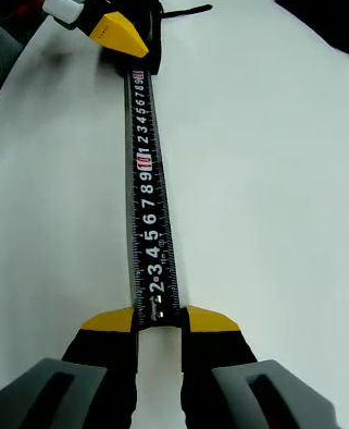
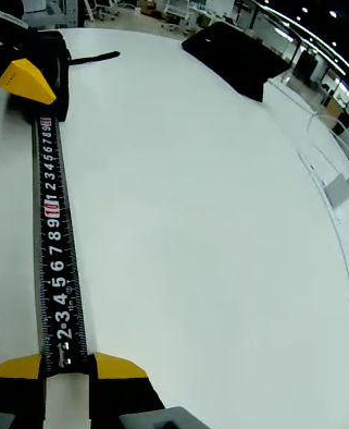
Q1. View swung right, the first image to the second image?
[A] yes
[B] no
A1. A

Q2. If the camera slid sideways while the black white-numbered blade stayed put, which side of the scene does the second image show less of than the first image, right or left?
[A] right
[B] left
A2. B

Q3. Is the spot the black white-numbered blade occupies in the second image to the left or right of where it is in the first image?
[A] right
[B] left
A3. B

